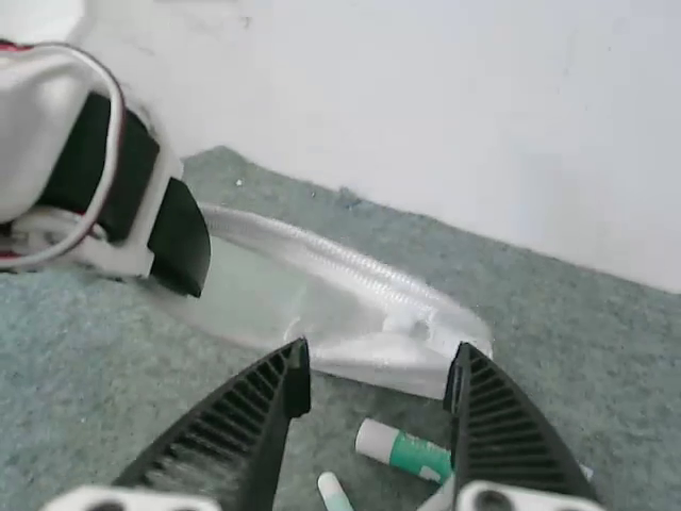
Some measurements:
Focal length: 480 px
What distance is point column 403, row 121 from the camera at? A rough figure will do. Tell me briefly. Maybe 458 millimeters.
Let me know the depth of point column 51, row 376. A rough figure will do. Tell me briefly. Looks like 340 millimeters.
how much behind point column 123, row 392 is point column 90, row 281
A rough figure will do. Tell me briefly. Just about 95 millimeters.
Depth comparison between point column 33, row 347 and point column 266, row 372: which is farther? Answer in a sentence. Point column 33, row 347 is further away.
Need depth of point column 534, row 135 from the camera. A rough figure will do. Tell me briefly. Roughly 385 millimeters from the viewpoint.
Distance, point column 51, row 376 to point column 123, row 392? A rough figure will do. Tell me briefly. Close to 60 millimeters.
